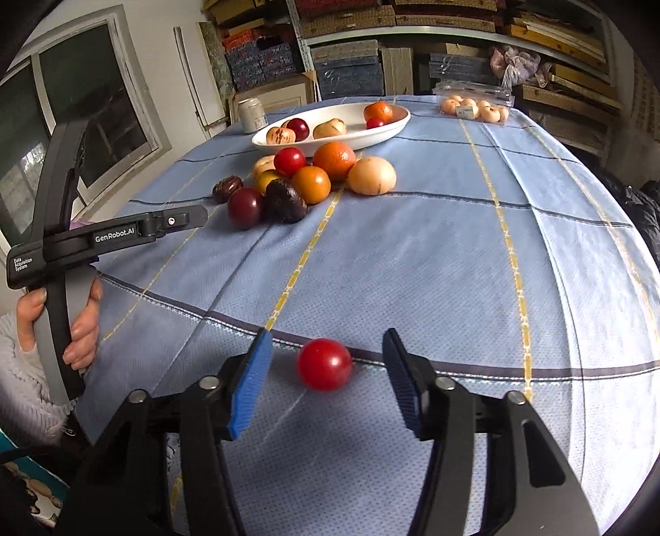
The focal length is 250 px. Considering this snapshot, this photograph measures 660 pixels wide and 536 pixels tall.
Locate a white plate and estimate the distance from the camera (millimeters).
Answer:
[365,135], 273 millimeters

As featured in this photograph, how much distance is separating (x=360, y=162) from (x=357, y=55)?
136.9 cm

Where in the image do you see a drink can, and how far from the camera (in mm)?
(253, 115), 517 mm

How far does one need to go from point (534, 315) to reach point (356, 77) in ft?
5.017

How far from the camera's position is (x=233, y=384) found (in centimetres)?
7.2

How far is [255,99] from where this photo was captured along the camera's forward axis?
1.647ft

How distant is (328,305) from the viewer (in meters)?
0.160

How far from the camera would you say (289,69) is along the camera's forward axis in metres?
1.223

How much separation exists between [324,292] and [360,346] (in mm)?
46

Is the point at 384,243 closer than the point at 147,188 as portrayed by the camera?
Yes

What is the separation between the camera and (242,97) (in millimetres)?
1335

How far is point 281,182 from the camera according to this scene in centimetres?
20.6

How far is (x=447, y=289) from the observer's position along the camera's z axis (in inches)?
5.83

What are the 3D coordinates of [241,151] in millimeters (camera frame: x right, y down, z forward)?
(-168, -240, 445)

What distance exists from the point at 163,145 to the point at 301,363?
166.6 centimetres

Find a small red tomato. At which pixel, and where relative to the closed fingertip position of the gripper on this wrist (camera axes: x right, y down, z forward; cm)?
(325, 363), offset (-0.2, 0.5, -2.1)

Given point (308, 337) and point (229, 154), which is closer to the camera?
point (308, 337)

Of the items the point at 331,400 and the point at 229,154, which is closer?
the point at 331,400

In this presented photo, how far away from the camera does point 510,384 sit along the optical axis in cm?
9.7

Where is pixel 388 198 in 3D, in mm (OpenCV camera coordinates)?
(59, -69, 228)
